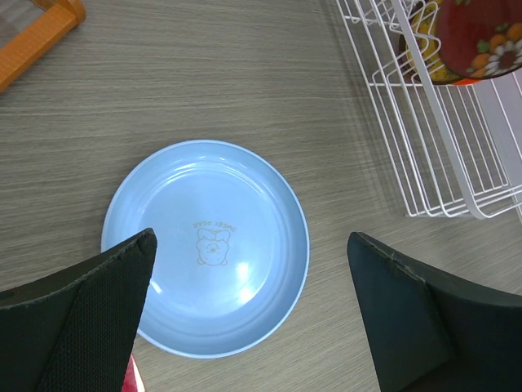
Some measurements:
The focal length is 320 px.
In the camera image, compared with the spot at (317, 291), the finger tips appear higher.
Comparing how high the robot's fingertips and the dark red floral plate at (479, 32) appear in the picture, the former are lower.
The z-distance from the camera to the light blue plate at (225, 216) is 0.33 meters.
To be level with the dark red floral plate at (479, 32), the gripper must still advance 0.33 meters.
